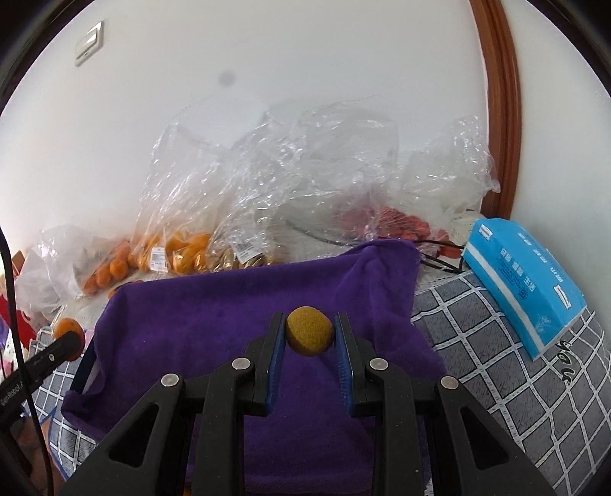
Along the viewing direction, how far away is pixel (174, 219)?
30.7 centimeters
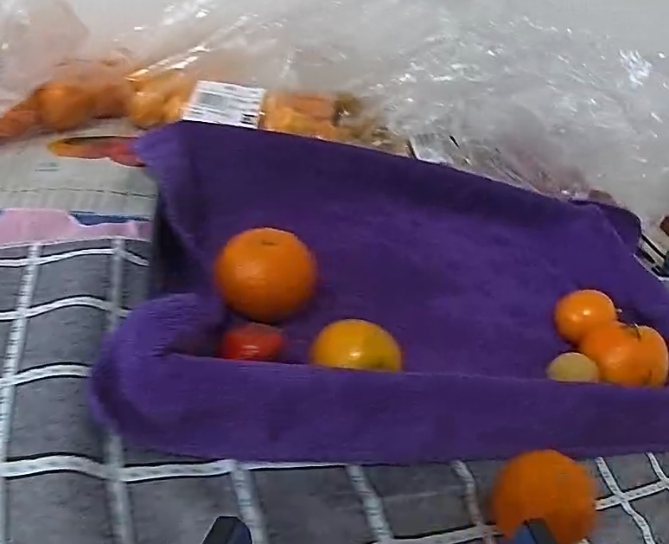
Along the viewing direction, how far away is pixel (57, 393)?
16.0 centimeters
